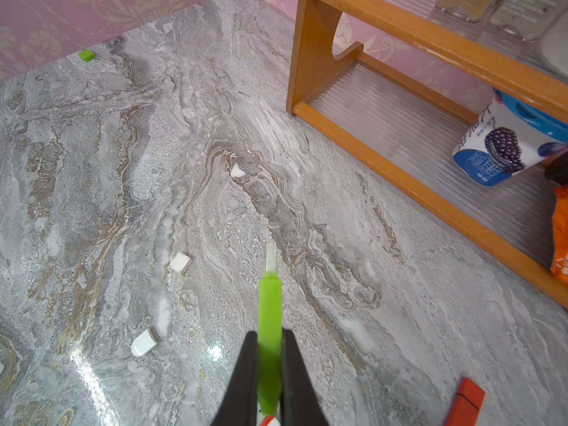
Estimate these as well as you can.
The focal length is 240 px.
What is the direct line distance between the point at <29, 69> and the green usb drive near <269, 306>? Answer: around 632mm
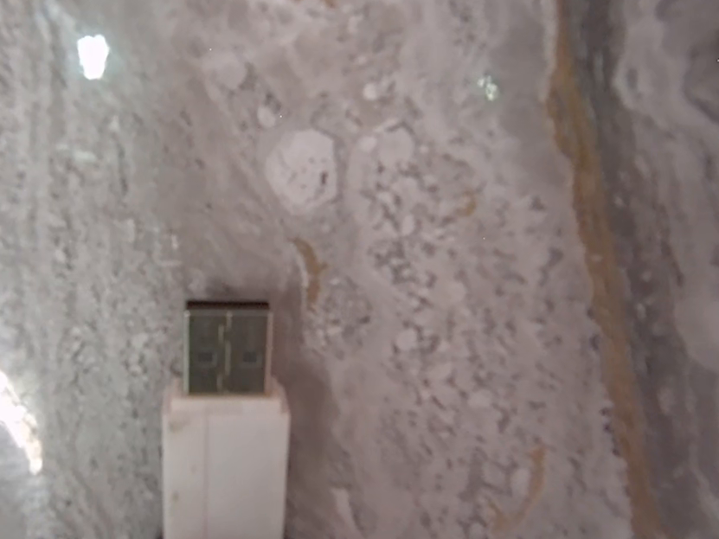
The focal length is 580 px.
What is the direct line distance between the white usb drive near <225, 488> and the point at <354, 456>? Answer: around 23mm
